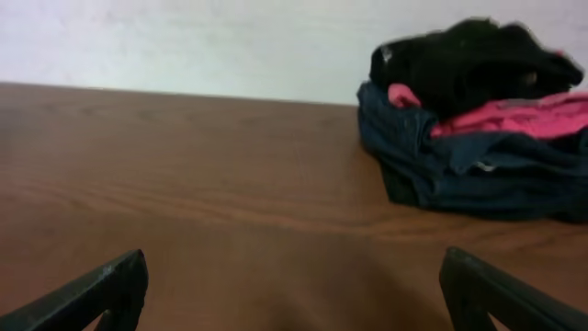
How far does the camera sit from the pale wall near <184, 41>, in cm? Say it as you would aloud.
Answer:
fifty-six centimetres
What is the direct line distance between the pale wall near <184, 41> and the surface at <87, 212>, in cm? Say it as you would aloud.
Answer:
thirty-seven centimetres
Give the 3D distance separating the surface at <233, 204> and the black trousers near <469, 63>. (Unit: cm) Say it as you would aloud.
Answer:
twenty-nine centimetres
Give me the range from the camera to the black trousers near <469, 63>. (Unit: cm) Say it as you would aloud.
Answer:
thirty centimetres
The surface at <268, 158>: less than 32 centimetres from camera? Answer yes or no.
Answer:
no
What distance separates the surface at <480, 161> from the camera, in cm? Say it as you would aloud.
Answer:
twenty-nine centimetres
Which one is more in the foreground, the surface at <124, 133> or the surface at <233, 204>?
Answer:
the surface at <233, 204>
